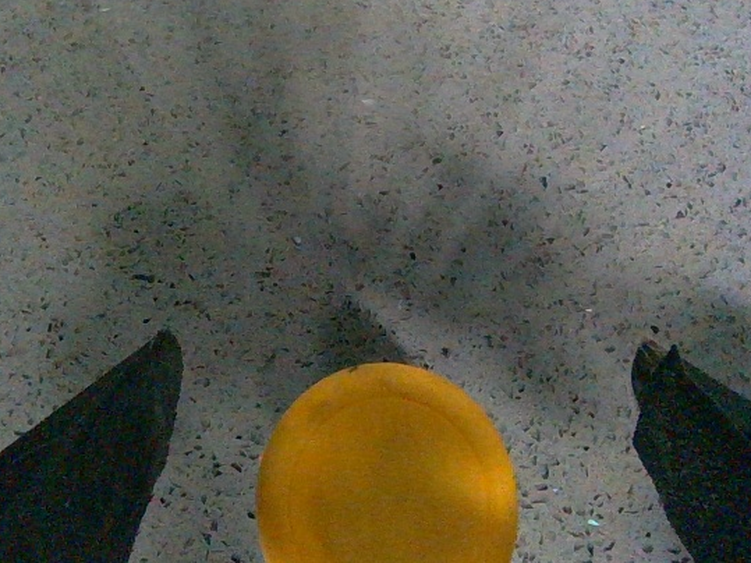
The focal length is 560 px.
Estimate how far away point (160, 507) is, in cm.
13.7
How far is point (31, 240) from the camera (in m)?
0.166
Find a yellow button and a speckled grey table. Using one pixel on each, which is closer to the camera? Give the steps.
Yellow button: at (388, 467), depth ≈ 8.2 cm
Speckled grey table: at (368, 105), depth ≈ 18.7 cm
Compare the depths: 8.2 < 18.7
Closer: yellow button
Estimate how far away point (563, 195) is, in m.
0.173
